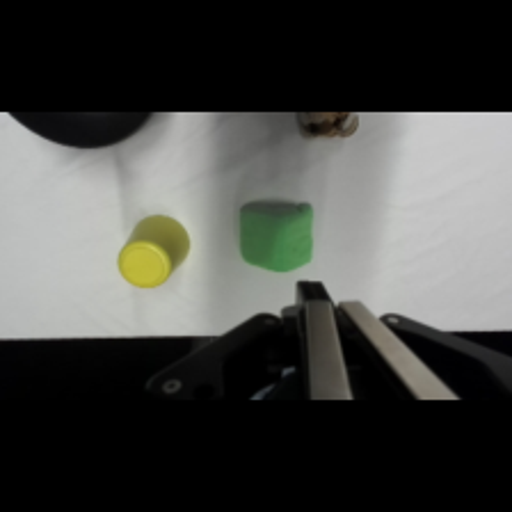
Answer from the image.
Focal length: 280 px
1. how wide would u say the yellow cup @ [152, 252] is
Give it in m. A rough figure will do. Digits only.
0.10
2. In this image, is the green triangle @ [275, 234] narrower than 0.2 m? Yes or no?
yes
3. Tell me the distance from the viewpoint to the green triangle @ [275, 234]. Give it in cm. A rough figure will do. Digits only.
35
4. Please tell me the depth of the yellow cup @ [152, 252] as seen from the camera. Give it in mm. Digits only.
308
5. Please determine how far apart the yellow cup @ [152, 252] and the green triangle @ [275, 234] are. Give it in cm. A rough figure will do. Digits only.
15
